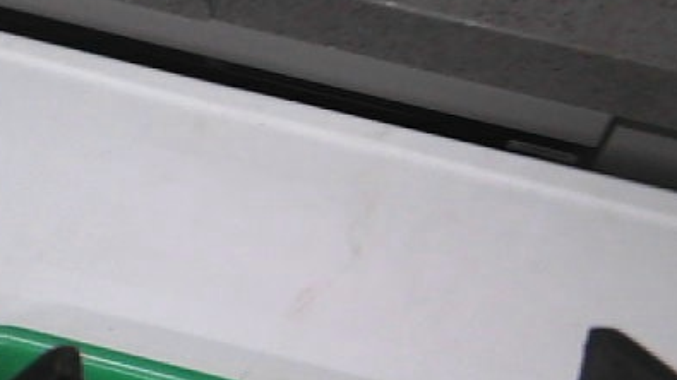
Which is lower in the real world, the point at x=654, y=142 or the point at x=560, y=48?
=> the point at x=654, y=142
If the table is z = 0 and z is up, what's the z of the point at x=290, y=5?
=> 8.3 centimeters
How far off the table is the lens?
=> 38.6 centimeters
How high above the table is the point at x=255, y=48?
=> 2.6 centimeters
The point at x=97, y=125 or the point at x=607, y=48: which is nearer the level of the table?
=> the point at x=97, y=125
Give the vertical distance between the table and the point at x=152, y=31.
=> 2.0 centimeters
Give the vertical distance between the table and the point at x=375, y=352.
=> 0.0 centimeters
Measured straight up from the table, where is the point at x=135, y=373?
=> 2.8 centimeters
